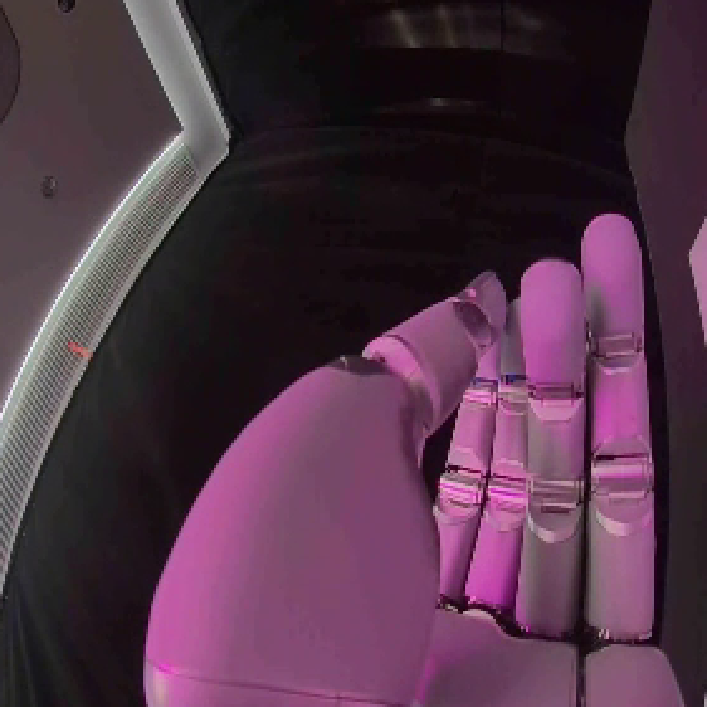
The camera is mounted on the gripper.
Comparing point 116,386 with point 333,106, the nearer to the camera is point 116,386.
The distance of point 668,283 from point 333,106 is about 56 inches.
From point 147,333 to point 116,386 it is 7 inches.
